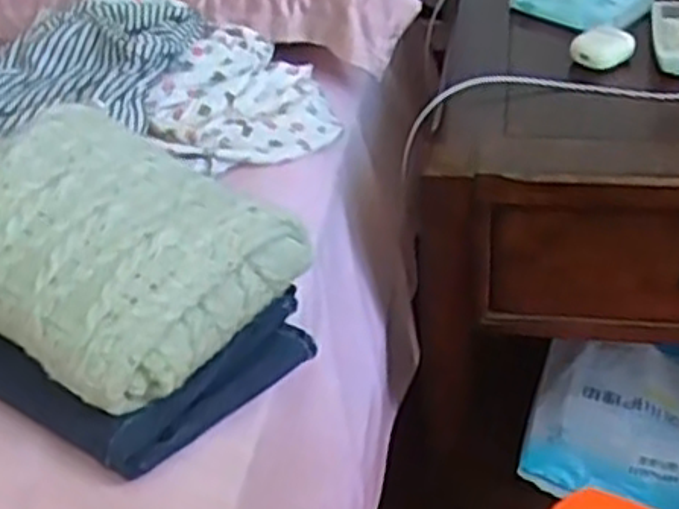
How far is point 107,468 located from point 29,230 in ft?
0.531

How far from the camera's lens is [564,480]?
3.501 ft

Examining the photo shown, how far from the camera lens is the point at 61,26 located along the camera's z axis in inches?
35.57

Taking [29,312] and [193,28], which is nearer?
[29,312]

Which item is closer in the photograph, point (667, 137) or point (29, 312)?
point (29, 312)

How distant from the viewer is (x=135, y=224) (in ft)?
1.966

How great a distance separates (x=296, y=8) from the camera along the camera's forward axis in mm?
962

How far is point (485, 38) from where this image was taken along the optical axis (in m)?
1.103

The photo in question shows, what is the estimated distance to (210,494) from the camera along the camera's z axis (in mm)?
582

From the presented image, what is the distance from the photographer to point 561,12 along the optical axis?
0.990m

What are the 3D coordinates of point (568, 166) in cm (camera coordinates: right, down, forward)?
(19.5, -7.5, 77.9)

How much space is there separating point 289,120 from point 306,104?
0.031 metres

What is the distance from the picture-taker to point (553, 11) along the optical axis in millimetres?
995

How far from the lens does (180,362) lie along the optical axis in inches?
22.26

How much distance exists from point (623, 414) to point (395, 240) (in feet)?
1.231

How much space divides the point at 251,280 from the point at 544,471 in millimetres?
602

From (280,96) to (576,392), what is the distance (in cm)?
53.9

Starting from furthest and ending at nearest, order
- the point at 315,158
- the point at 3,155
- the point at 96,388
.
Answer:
the point at 315,158
the point at 3,155
the point at 96,388

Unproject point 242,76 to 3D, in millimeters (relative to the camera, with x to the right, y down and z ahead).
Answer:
(-96, -176, 915)

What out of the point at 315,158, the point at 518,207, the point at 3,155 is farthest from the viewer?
the point at 315,158

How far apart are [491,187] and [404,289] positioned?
0.873ft

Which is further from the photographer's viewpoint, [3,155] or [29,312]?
[3,155]

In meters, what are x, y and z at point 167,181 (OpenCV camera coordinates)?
(-0.118, -0.050, 0.637)
